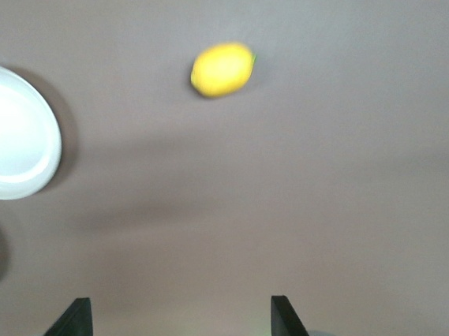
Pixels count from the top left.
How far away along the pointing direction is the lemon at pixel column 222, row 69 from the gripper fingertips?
The lemon at pixel column 222, row 69: 24.9cm.
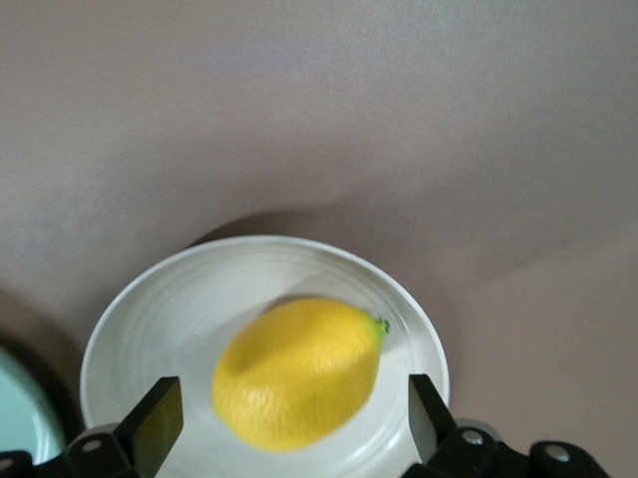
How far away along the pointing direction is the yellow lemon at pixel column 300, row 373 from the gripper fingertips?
The yellow lemon at pixel column 300, row 373: 0.8cm.
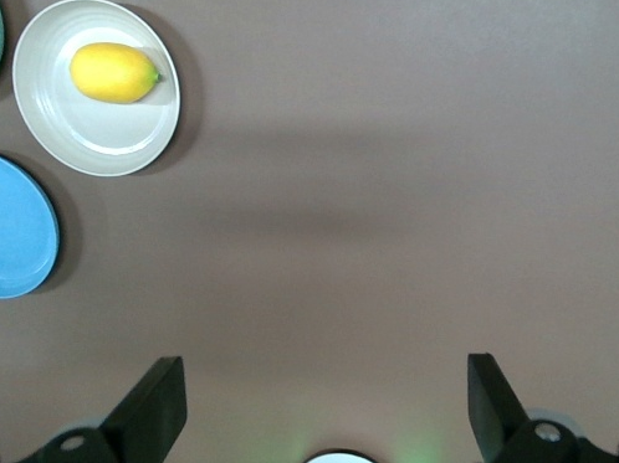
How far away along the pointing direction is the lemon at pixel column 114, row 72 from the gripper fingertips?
The lemon at pixel column 114, row 72: 35.0cm.
